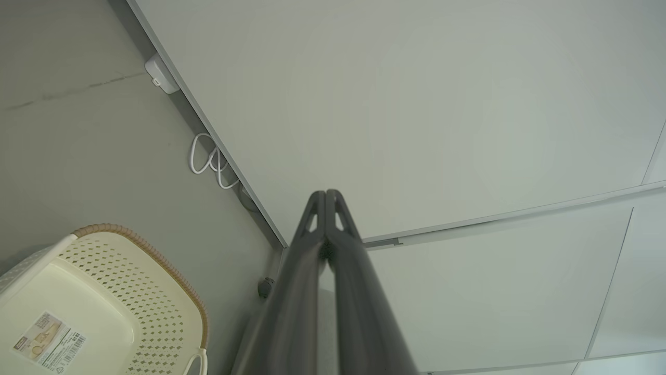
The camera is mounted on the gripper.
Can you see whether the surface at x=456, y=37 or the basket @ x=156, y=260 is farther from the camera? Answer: the surface at x=456, y=37
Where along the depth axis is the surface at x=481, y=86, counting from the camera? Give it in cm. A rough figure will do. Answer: 61 cm
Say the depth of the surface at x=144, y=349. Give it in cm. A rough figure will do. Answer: 45 cm
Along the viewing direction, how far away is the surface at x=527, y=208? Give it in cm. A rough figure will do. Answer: 81 cm
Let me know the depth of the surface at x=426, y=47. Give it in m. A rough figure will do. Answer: 0.57 m
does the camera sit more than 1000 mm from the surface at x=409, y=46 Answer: no
